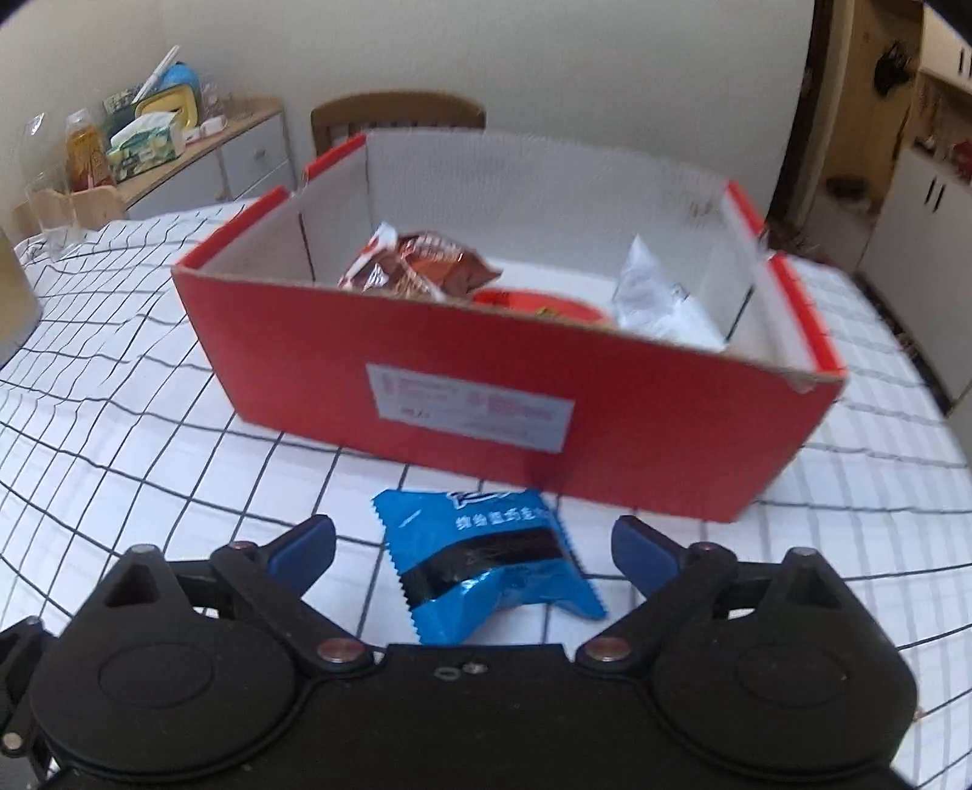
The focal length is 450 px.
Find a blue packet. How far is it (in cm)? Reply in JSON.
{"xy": [474, 555], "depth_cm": 14.3}
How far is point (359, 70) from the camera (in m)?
0.79
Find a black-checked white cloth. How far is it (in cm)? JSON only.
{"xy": [123, 440], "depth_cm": 22.2}
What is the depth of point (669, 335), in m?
0.24
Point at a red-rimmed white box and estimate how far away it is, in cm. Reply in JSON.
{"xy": [592, 412], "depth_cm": 15.6}
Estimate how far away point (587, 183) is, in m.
0.28
